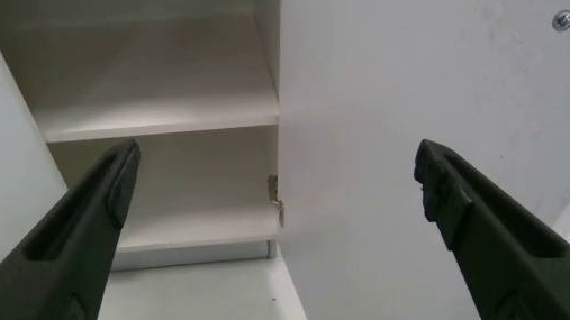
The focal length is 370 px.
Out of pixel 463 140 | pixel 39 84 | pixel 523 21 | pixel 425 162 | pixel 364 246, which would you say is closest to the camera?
pixel 425 162

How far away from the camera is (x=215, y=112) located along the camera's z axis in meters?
0.561

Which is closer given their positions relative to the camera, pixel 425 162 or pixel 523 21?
pixel 425 162

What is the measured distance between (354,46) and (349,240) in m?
0.202

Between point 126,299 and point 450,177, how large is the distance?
80.4cm

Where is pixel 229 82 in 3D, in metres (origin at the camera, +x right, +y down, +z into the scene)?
(-0.098, -0.135, 0.627)

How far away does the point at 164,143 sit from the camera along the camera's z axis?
0.869 meters

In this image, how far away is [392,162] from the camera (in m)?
0.288

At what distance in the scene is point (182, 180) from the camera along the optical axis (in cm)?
80.9

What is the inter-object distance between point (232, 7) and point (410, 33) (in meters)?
0.711

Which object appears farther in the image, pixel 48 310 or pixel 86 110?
pixel 86 110

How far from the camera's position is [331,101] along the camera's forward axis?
0.373 meters

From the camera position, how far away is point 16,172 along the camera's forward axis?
536mm

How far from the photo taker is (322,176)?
0.439 meters

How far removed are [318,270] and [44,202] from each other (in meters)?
0.467

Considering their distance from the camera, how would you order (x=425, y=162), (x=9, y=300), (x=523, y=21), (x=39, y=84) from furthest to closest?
(x=39, y=84), (x=523, y=21), (x=425, y=162), (x=9, y=300)

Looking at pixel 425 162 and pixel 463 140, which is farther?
pixel 463 140

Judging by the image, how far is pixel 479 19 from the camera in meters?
0.190

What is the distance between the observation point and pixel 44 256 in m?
0.074

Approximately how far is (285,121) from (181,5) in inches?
19.45

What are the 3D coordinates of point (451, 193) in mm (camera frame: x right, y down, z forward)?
(46, 9, 106)

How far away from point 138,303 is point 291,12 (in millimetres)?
652

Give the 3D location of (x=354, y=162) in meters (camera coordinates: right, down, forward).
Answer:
(0.064, 0.002, 0.350)
